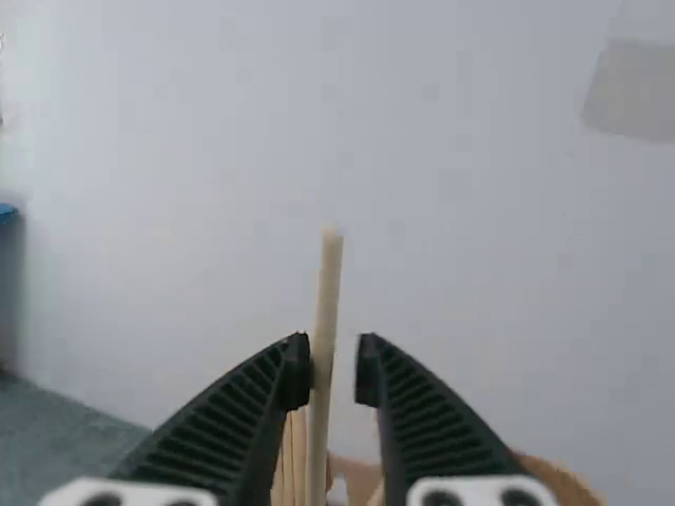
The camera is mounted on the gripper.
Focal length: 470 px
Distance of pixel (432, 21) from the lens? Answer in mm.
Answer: 312mm
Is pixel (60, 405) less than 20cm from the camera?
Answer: no
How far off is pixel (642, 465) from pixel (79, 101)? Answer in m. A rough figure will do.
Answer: 0.51m
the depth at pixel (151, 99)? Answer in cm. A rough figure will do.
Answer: 39cm
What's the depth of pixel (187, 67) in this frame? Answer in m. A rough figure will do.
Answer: 0.37m
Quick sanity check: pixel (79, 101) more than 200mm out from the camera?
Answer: yes
